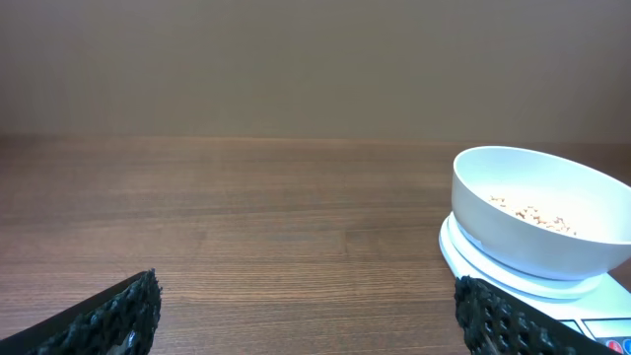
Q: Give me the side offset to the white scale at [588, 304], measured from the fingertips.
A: Maybe 24.2 cm right.
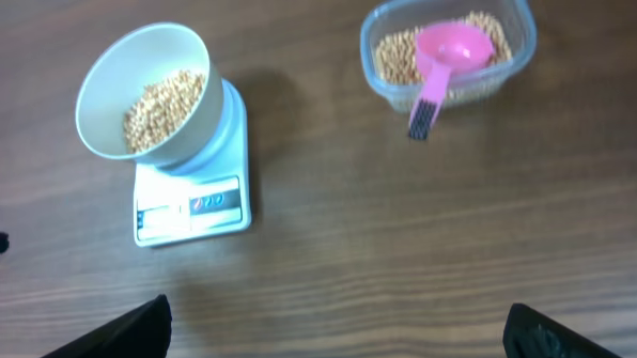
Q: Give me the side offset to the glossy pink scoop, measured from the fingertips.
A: Maybe 12.2 cm right.
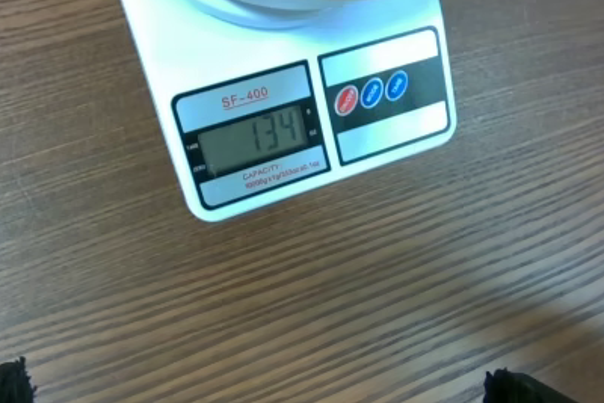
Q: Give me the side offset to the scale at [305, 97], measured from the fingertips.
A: Maybe 1.7 cm right.
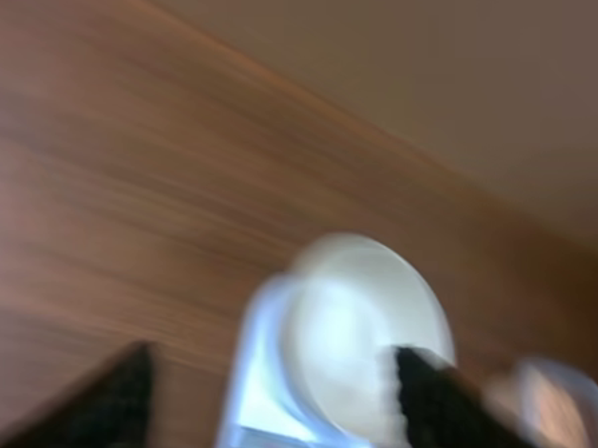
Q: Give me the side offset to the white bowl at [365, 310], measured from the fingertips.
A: Maybe 8.2 cm right.
